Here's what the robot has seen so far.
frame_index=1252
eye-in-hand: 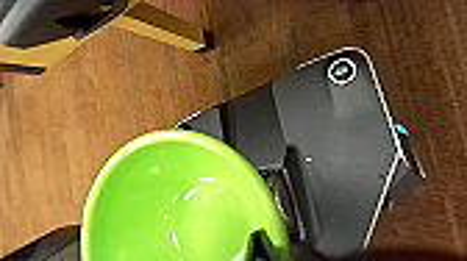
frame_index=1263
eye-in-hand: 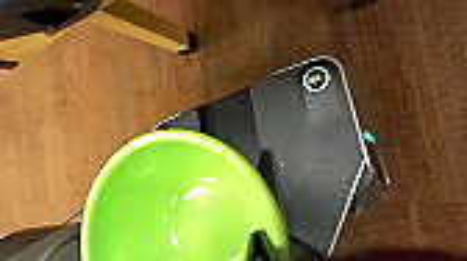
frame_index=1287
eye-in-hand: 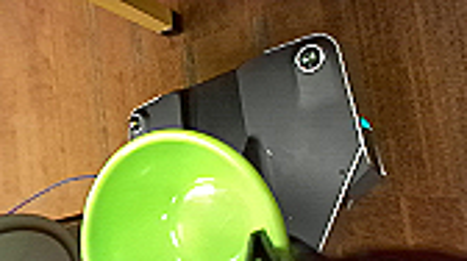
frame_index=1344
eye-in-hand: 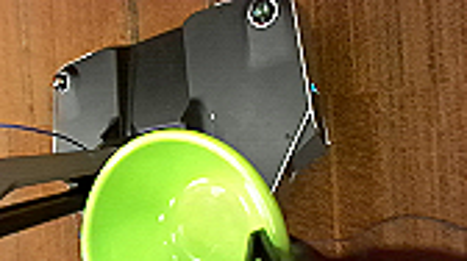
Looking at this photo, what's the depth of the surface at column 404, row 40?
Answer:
63.0 cm.
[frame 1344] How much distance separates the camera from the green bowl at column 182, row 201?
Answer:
16.5 cm.
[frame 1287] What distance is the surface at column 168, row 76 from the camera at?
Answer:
107.9 cm.
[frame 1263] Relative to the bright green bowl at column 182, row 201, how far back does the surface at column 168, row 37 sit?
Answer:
77.4 cm.
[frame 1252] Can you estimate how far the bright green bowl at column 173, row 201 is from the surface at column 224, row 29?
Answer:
101.5 cm.
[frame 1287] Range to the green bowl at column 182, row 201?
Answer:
16.2 cm.
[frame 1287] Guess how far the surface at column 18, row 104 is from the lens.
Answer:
193.6 cm.
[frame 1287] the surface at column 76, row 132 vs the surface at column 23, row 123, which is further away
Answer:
The surface at column 23, row 123.
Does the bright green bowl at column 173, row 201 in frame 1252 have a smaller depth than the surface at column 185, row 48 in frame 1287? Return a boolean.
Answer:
True
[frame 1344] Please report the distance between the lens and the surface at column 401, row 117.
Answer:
63.9 cm.
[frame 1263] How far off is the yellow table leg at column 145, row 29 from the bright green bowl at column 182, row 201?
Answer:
83.6 cm.
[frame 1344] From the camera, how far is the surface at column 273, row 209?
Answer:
15.3 cm.
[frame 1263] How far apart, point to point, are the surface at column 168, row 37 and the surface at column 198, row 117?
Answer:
39.0 cm.
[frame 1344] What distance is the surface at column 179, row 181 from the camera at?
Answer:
17.0 cm.
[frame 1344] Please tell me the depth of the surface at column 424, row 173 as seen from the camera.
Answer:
62.7 cm.
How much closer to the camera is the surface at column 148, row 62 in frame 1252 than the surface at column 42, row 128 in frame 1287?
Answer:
32.8 cm.
